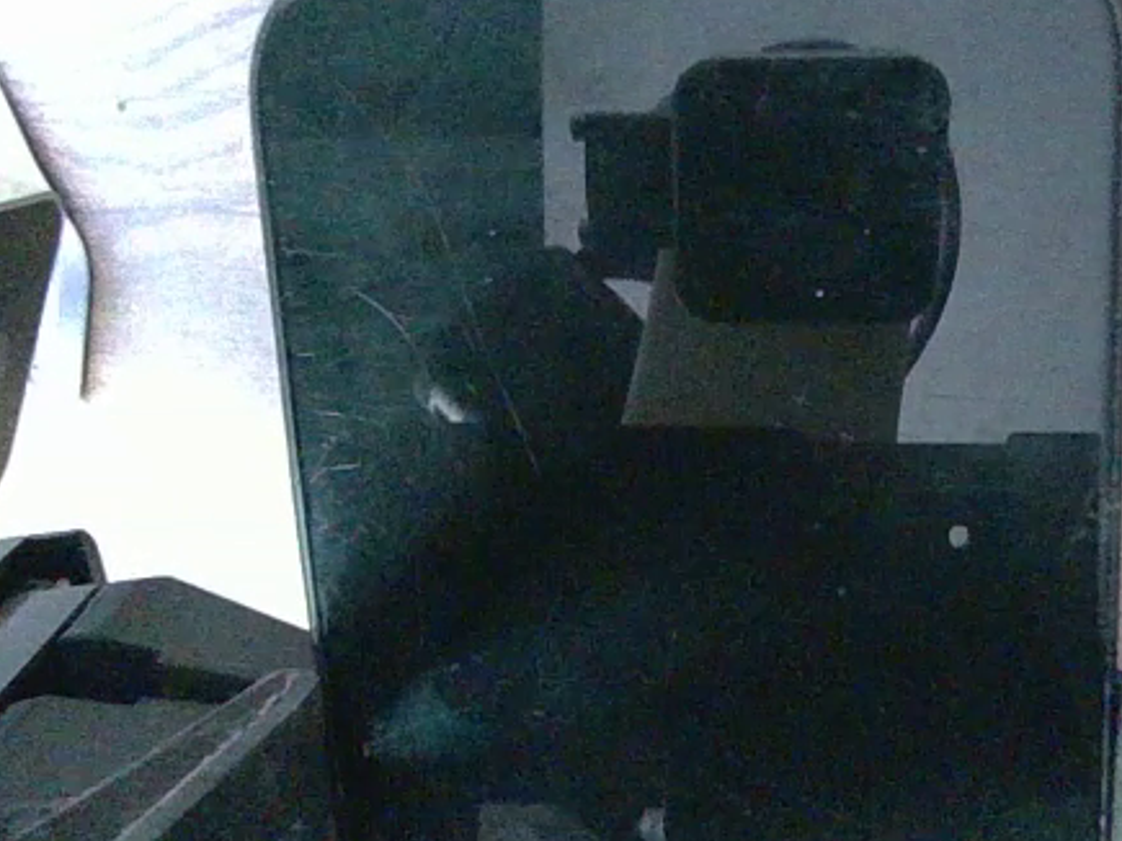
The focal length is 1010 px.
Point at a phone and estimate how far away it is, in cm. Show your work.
Position in the image: (700, 259)
Edge pixels: (292, 448), (1118, 448)
Apparent size = 1118 - 292 = 826 px
True size ≈ 7.0 cm
Depth = focal length · true size / apparent size = 1010 · 7.0 / 826 = 8.6 cm
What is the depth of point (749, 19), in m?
0.078
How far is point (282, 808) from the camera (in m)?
0.083
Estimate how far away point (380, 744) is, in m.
0.091
